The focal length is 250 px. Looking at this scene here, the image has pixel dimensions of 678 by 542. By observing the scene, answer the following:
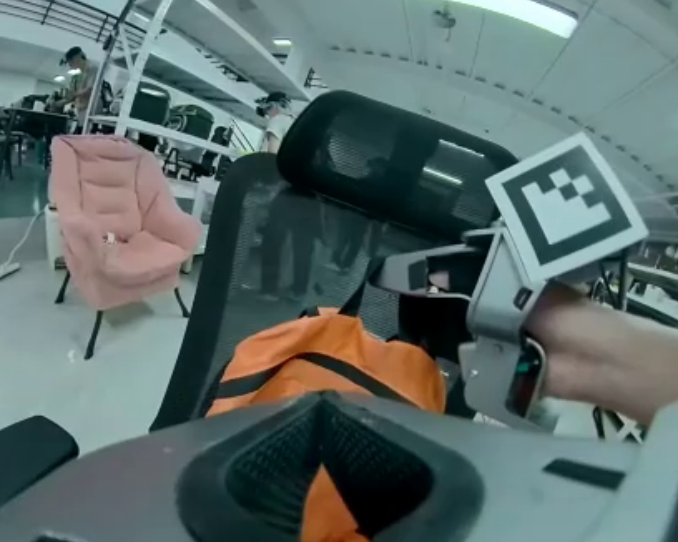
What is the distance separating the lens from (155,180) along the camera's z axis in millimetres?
1188

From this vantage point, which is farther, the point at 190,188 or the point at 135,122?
the point at 190,188

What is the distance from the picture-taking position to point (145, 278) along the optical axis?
3.004ft

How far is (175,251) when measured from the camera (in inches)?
42.46

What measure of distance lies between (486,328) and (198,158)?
4.450 metres

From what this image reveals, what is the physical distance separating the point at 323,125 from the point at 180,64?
154.4 cm

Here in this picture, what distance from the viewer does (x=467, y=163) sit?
33.0 cm

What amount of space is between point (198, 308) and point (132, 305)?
1.324 metres

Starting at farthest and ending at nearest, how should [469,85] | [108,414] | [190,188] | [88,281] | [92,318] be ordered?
1. [469,85]
2. [190,188]
3. [92,318]
4. [88,281]
5. [108,414]

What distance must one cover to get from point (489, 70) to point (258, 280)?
3355 millimetres

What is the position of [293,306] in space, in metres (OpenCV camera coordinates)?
(-0.068, 0.054, 0.370)

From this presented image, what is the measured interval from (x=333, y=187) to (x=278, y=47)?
7.237 meters

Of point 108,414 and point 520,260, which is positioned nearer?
point 520,260

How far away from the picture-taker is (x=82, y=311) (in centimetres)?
94.9

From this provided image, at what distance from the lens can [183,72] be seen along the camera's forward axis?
1.137 m

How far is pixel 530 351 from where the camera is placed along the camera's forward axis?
12.1 centimetres

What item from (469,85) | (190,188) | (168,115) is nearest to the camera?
(168,115)

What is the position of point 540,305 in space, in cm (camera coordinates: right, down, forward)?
(10.1, 1.7, 10.9)

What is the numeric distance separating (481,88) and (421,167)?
3295 mm

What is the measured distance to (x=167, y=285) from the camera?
1.085m

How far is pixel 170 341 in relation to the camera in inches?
43.74

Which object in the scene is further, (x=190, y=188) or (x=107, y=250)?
(x=190, y=188)

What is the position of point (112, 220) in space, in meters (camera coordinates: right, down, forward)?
(-1.177, -0.270, 1.003)
